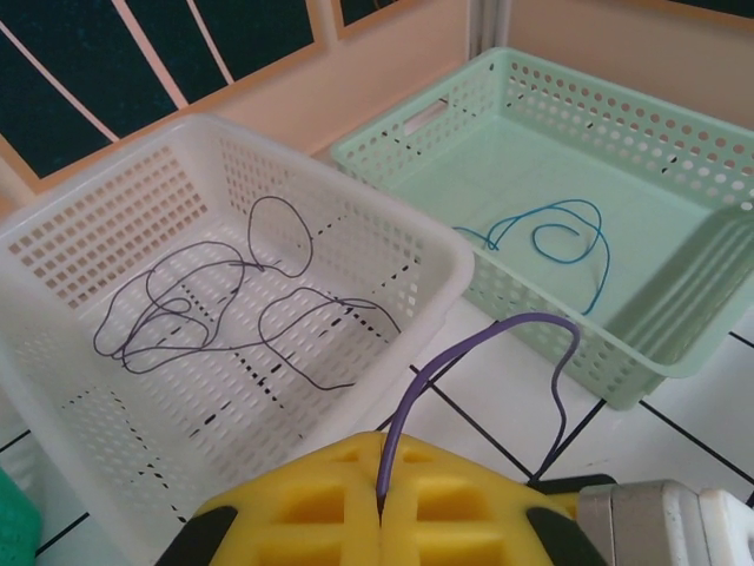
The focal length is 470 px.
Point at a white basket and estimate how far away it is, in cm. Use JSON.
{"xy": [343, 190], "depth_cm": 36.6}
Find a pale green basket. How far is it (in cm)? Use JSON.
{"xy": [401, 135], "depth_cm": 48.0}
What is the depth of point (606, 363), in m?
0.31
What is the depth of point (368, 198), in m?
0.35
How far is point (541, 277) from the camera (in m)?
0.41
